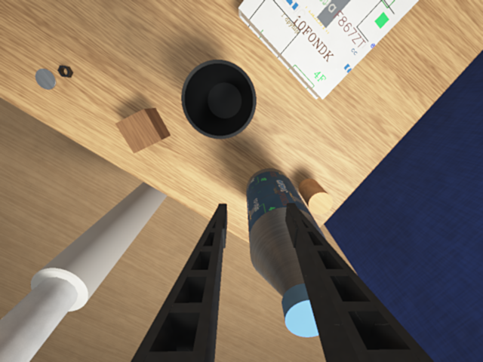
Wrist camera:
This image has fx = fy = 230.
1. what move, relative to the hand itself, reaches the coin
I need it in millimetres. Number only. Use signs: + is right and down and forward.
(-249, -70, 193)
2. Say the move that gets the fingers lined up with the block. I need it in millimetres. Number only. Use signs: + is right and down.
(-123, -18)
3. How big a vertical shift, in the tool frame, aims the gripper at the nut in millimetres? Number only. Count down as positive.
-79
